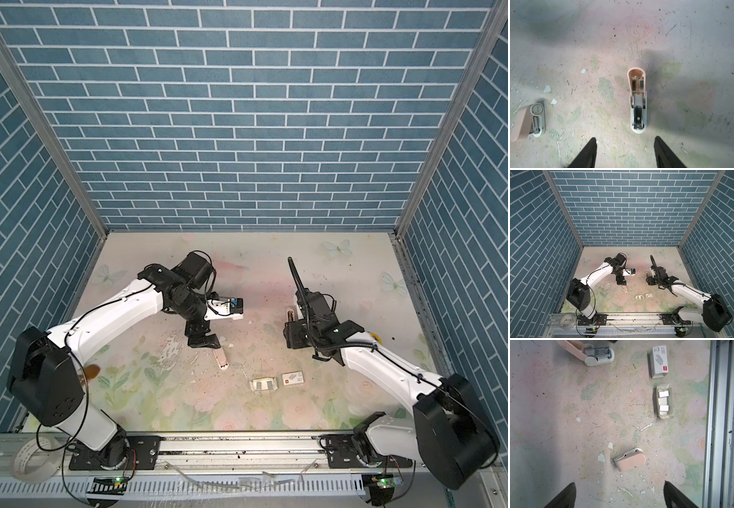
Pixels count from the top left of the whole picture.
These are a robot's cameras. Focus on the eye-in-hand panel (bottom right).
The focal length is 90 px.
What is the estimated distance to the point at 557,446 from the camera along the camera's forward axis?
0.702ft

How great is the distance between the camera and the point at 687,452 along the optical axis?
0.751 ft

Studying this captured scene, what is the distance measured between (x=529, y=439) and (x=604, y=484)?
0.664 feet

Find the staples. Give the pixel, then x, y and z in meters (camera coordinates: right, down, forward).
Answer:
[663,394], at (0.096, -0.063, 0.226)

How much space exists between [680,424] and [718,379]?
0.445 ft

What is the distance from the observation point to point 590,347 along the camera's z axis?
0.703 feet

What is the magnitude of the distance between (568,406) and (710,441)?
1.145 ft

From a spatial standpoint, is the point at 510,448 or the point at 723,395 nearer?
the point at 510,448

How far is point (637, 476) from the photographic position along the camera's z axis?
0.720 feet

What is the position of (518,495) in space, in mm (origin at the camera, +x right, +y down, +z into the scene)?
(-246, 159, 203)

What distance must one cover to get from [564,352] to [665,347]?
0.226 metres

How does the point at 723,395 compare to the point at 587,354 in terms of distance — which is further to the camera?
the point at 723,395

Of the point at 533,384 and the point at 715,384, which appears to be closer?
the point at 533,384

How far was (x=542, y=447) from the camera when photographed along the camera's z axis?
8.36 inches

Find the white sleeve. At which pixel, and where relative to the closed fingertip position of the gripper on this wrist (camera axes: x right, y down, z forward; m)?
[658,361], offset (0.083, -0.183, 0.129)

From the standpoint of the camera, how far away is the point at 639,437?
0.737 feet

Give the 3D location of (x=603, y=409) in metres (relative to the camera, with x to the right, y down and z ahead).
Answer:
(-0.046, -0.031, 0.224)

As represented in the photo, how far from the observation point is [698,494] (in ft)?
0.738

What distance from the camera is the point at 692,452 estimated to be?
0.229 m
